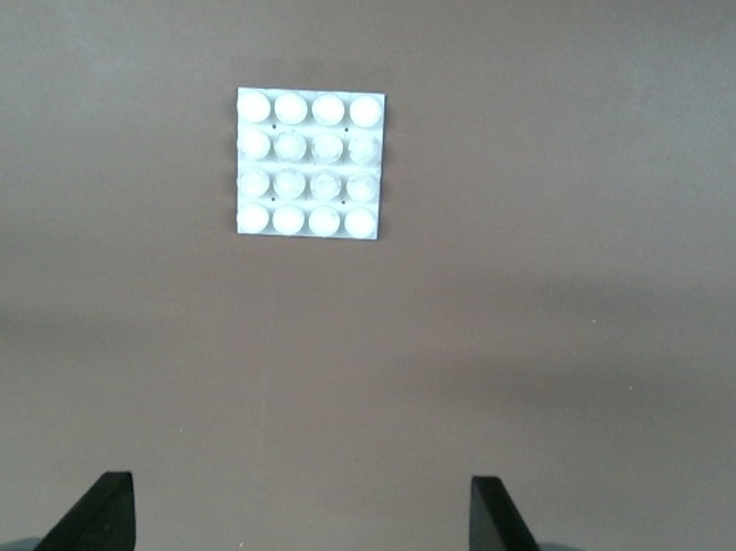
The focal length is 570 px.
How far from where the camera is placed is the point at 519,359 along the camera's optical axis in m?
0.551

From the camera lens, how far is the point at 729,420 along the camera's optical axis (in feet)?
1.858

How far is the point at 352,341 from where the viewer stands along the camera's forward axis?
546 mm

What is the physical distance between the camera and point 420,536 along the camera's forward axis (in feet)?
1.937

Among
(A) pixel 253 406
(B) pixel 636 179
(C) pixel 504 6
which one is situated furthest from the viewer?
(A) pixel 253 406

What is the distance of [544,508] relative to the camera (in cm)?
58.5

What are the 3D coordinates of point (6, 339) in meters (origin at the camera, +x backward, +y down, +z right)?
(-0.541, 0.062, -0.353)

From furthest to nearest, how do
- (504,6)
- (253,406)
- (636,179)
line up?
(253,406)
(636,179)
(504,6)

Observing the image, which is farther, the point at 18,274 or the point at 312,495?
the point at 312,495

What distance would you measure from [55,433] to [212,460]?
161 millimetres

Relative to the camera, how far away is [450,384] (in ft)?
1.824

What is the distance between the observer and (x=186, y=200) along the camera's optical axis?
0.516 m

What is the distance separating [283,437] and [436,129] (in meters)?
0.330

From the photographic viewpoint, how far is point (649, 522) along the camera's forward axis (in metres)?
0.589

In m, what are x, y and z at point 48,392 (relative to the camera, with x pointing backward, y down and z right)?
(-0.552, 0.116, -0.319)

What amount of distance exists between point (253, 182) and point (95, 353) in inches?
9.16

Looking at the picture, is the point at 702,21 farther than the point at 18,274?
No

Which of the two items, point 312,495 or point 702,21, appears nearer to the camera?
point 702,21

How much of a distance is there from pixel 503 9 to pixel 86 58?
1.186 ft

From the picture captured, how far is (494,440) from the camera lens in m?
0.569

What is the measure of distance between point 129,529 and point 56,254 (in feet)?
1.280

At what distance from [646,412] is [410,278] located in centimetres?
26.9

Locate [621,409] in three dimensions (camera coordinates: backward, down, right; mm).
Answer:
(-563, 131, 246)
